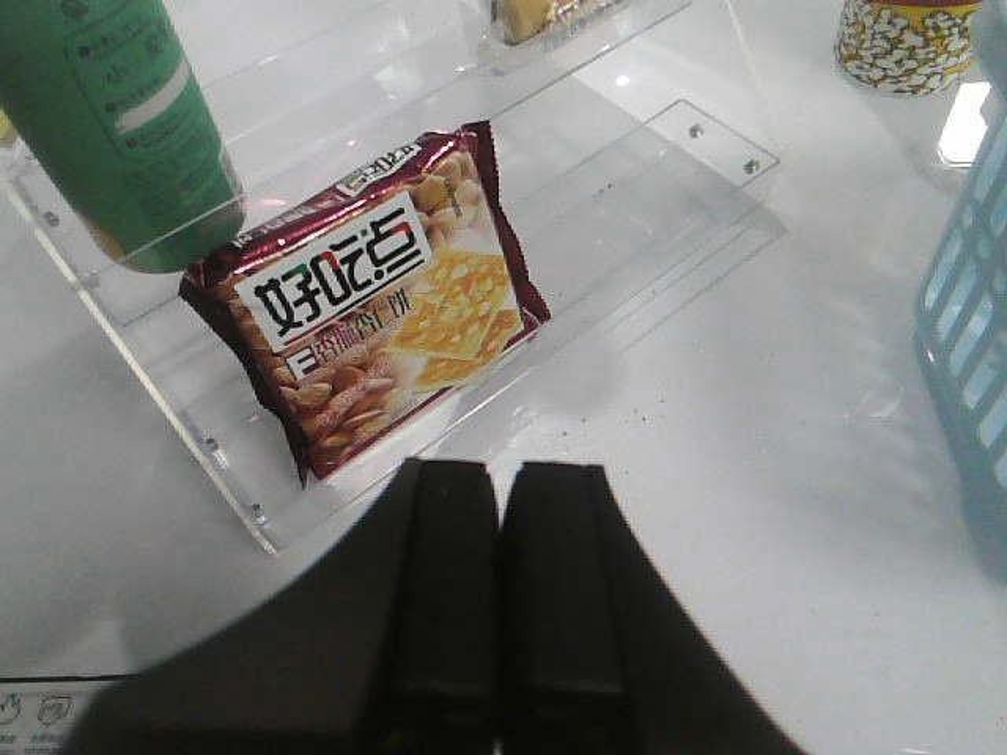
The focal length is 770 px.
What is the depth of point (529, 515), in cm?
10.1
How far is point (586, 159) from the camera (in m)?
0.509
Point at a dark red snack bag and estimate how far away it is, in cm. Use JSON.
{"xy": [376, 305], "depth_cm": 33.3}
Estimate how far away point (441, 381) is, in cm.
37.7
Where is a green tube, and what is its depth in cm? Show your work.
Position in the image: (118, 128)
Opposite edges: (36, 159), (200, 89)
Span in the image = sqrt((200 - 36)^2 + (159 - 89)^2) = 178 px
True span ≈ 6.3 cm
Distance = focal length * true span / span in the image = 770 * 6.3 / 178 = 27.3 cm
